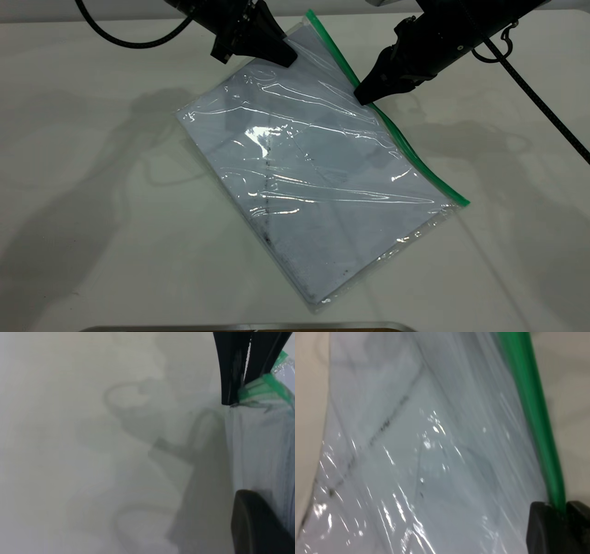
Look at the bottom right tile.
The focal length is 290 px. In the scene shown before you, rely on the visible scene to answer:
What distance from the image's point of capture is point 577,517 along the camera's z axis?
0.110 m

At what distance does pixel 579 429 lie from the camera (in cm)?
19.4

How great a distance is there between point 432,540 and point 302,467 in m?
0.139

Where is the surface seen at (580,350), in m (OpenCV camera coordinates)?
(0.094, -0.063, 0.204)

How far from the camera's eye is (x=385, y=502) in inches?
9.55

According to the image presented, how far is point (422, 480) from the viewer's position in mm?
232

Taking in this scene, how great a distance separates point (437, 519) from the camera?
8.74 inches

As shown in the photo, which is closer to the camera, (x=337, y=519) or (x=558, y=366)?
(x=558, y=366)

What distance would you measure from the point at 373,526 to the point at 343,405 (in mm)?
111

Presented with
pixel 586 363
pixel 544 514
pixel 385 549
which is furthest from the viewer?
pixel 385 549

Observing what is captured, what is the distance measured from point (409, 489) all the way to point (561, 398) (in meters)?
0.130

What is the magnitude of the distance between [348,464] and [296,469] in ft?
0.178

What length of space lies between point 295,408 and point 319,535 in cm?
12.4

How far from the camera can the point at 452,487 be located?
0.726 ft

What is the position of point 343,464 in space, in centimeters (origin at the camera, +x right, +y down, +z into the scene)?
(-8.6, 1.9, 25.6)

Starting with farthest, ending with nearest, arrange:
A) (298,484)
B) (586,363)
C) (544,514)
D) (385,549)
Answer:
(298,484), (385,549), (586,363), (544,514)

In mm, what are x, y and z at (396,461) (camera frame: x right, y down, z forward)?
(-38, 15, 242)

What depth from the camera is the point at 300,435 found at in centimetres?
27.8

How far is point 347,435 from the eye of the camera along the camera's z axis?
0.261 m

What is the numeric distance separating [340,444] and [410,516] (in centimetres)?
9.1

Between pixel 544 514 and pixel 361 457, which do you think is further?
pixel 361 457

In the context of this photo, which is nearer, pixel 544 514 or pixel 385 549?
pixel 544 514

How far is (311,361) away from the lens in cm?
29.4
